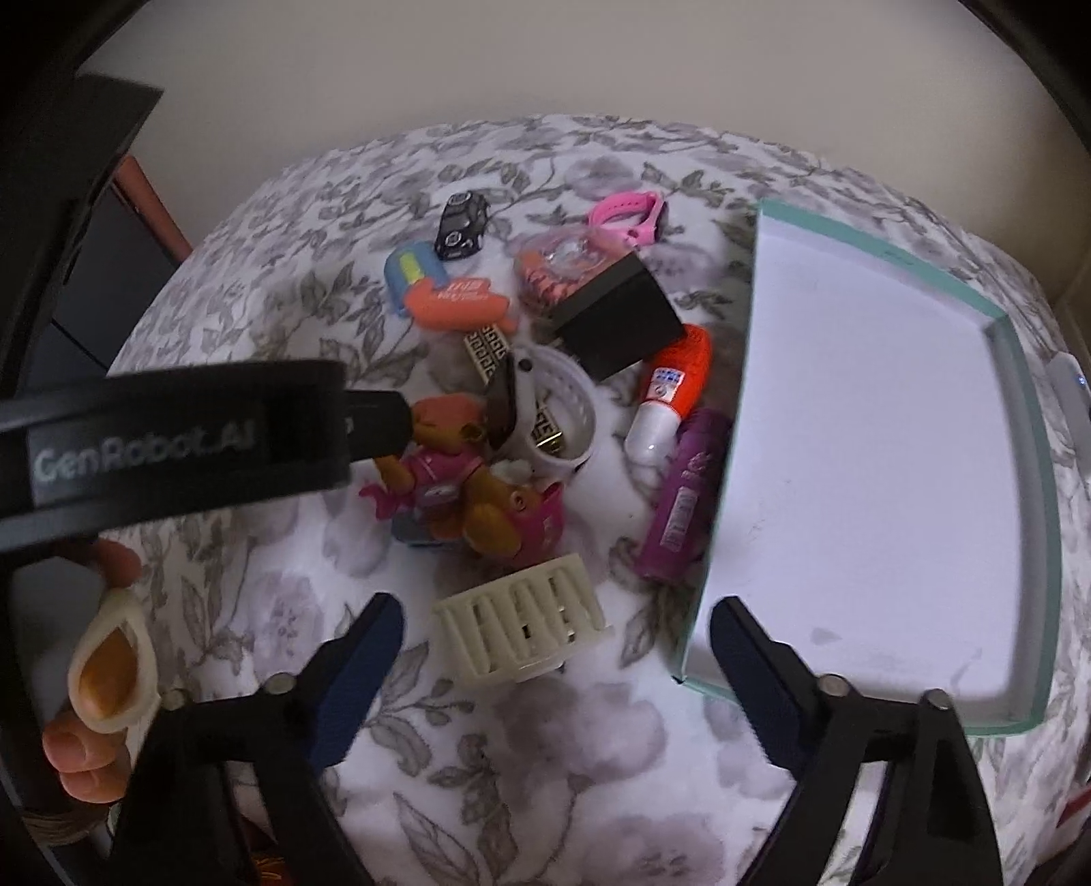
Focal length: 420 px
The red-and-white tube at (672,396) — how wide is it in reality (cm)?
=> around 2.5 centimetres
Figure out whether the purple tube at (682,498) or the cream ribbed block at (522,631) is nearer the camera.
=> the cream ribbed block
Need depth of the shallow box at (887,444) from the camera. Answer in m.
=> around 0.167 metres
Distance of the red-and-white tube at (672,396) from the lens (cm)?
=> around 17.7 centimetres
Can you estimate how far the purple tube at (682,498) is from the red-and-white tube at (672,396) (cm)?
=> around 4.5 centimetres
